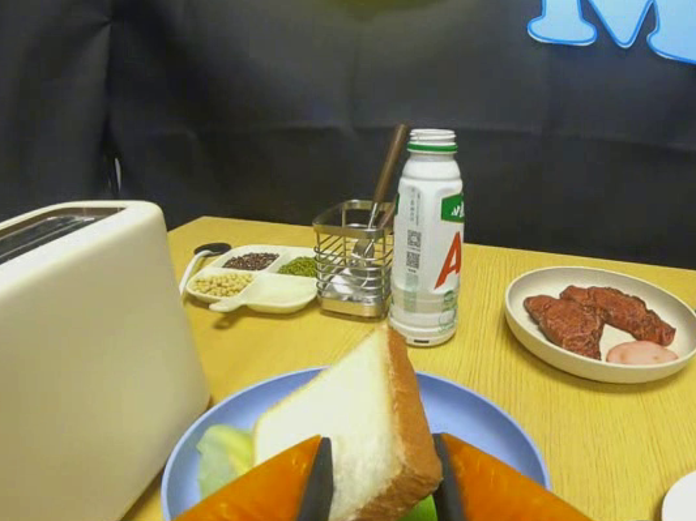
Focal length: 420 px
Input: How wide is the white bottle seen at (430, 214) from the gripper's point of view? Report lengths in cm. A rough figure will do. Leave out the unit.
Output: 6
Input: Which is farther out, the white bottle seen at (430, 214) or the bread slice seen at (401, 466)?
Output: white bottle
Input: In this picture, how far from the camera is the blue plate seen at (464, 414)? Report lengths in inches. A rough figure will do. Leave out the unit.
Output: 9
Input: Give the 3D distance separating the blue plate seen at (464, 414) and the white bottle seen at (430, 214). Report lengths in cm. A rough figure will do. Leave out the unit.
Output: 17
